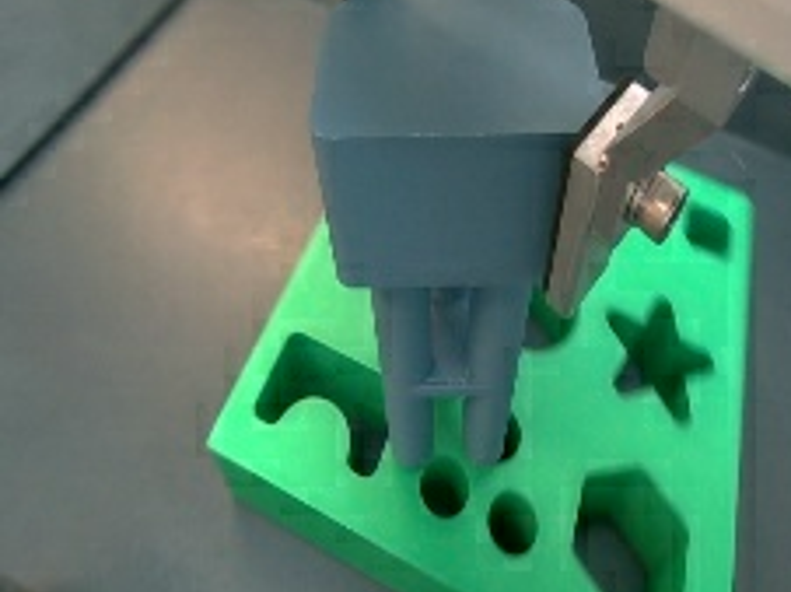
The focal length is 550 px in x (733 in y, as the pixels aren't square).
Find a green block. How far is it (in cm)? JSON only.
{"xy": [596, 558], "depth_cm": 27.9}
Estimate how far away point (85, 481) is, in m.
0.28
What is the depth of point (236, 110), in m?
0.41
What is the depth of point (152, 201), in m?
0.36
